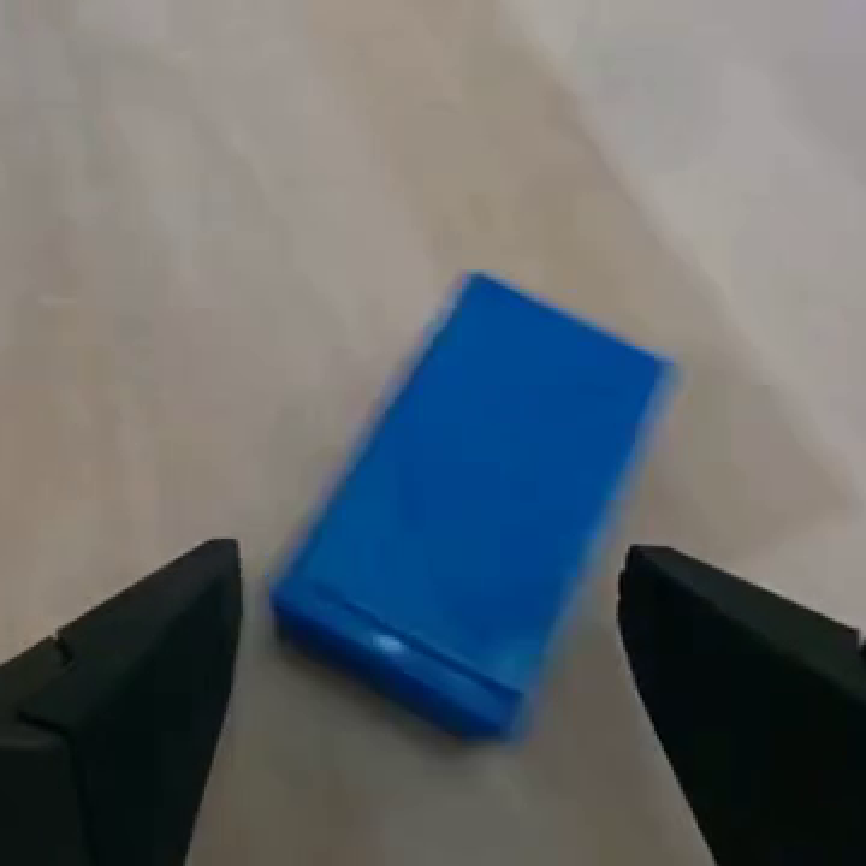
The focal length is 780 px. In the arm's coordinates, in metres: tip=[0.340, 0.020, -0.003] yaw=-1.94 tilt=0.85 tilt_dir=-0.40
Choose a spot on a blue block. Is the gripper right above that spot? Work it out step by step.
Blue block: pixel (479, 491)
Spot straight below the gripper: (425, 568)
Offset right in the picture ≈ 0.007 m
Offset up in the picture ≈ 0.008 m
Picture right, in the arm's axes = (cos(yaw), sin(yaw)) = (cos(-1.94), sin(-1.94)) = (-0.361, -0.933)
Picture up, in the arm's axes = (-sin(yaw), cos(yaw)) = (0.933, -0.361)
Move = offset right × picture right + offset up × picture up = 0.007 × (-0.361, -0.933) + 0.008 × (0.933, -0.361) = (0.005, -0.009) m
Goal = tip + move = (0.340, 0.020) + (0.005, -0.009) = (0.345, 0.011) m
Distance to move = √(0.005² + (-0.009)²) = 0.010 m
Lined up (within 0.02 m)? 0.010 < 0.02, so yes
